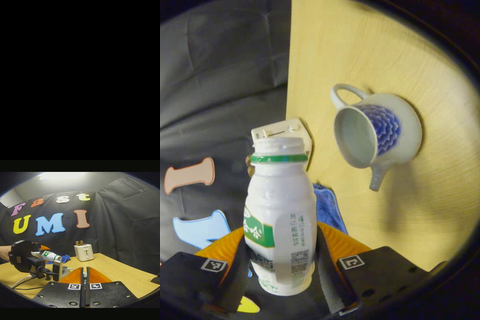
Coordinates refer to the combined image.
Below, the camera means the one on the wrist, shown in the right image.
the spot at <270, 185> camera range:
8.3 cm
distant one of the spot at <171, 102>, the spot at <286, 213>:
the spot at <171, 102>
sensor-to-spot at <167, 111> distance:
34.9 cm
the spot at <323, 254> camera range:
8.4 cm
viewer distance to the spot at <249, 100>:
57.2 cm
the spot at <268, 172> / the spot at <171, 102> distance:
73.8 cm
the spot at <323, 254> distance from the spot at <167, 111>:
86.0 cm
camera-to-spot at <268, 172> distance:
8.5 cm
